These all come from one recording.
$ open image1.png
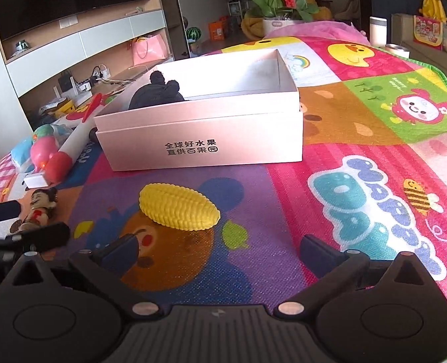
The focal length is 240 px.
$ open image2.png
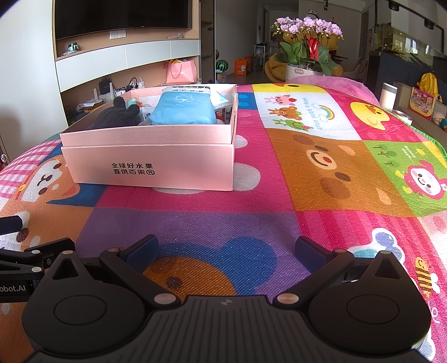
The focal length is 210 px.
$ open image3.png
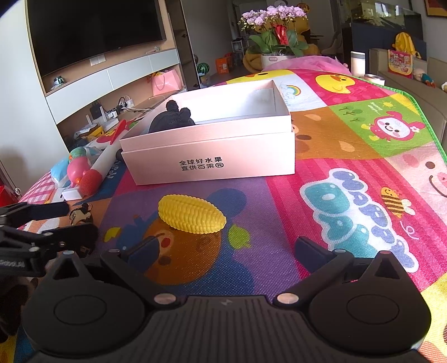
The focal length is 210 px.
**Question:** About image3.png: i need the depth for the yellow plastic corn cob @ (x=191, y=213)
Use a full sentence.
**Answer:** The distance between the lens and the yellow plastic corn cob @ (x=191, y=213) is 16.7 cm.

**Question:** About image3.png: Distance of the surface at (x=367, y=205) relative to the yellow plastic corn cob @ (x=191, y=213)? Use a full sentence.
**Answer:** The Euclidean distance from the yellow plastic corn cob @ (x=191, y=213) to the surface at (x=367, y=205) measures 17.3 cm.

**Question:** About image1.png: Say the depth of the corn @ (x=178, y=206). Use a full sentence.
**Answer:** The distance from the camera to the corn @ (x=178, y=206) comes out to 16.8 cm.

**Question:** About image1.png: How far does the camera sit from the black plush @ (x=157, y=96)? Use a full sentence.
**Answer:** Seen from the camera, the black plush @ (x=157, y=96) lies at a depth of 24.3 cm.

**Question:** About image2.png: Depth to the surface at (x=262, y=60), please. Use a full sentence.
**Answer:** The z-distance from the camera to the surface at (x=262, y=60) is 463.9 cm.

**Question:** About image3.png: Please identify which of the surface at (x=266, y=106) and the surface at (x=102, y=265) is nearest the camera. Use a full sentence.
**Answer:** Between the surface at (x=266, y=106) and the surface at (x=102, y=265), the one closer to the camera is the surface at (x=102, y=265).

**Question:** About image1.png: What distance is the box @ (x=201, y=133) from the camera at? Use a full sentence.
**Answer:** The camera sees the box @ (x=201, y=133) at a depth of 21.3 cm.

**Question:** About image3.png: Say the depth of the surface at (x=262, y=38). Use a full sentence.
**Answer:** The distance between the lens and the surface at (x=262, y=38) is 99.2 cm.

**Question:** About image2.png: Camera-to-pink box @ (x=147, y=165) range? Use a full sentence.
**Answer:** Along the camera's viewing axis, the pink box @ (x=147, y=165) is 18.9 cm out.

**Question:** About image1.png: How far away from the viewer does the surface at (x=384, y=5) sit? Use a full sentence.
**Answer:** From the look of it, the surface at (x=384, y=5) is 132.7 cm from the camera.

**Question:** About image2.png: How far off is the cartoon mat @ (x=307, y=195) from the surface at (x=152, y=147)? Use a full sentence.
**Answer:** The surface at (x=152, y=147) and the cartoon mat @ (x=307, y=195) sit about 15.6 cm from each other.

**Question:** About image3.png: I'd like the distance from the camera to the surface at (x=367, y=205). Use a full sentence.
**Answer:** Measured from the camera, the surface at (x=367, y=205) is 17.8 cm away.

